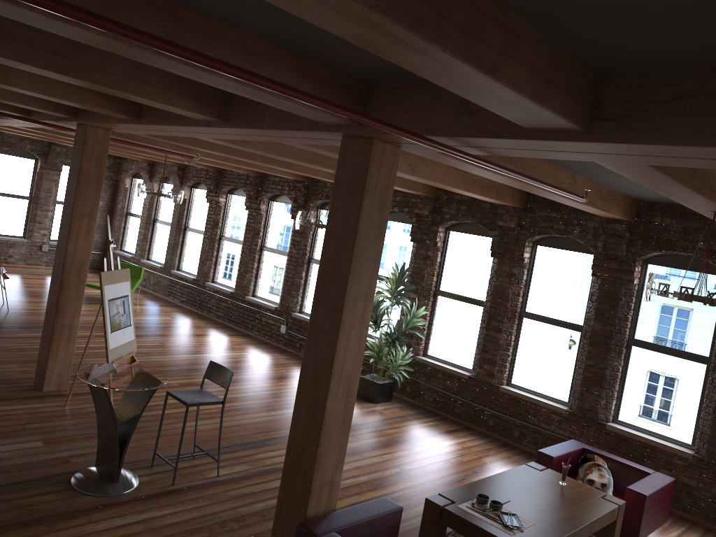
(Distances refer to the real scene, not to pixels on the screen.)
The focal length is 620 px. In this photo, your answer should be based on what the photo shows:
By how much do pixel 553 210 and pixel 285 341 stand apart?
5.63 metres

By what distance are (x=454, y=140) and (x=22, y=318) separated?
30.5ft

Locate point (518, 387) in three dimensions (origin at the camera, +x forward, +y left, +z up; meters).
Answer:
(8.44, -2.19, -2.01)

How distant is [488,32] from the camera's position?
2.18m

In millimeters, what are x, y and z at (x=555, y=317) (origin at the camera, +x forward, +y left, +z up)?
(8218, -2621, -1034)

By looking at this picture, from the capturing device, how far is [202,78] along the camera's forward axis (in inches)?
127

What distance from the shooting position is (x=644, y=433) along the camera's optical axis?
728 centimetres

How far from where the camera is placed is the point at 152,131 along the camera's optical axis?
6.40 meters

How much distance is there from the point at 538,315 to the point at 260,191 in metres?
6.29

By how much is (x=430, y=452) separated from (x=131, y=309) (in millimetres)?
3857

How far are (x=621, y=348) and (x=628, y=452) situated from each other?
1.20 m

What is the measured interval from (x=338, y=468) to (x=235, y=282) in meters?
9.17

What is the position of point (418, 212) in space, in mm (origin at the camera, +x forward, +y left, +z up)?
(9477, -925, 413)

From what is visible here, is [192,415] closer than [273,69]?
No

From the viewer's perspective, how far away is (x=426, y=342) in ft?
31.3

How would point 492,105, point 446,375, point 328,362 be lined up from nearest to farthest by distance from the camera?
point 492,105, point 328,362, point 446,375

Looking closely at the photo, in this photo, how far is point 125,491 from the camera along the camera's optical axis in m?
5.09

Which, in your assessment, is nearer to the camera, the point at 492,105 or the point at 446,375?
the point at 492,105

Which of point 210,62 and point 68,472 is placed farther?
point 68,472

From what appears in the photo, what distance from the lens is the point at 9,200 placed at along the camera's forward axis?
1510cm

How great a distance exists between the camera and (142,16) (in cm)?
278

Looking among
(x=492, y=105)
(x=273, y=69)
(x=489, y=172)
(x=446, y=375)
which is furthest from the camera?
(x=446, y=375)

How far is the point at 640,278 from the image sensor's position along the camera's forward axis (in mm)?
7500
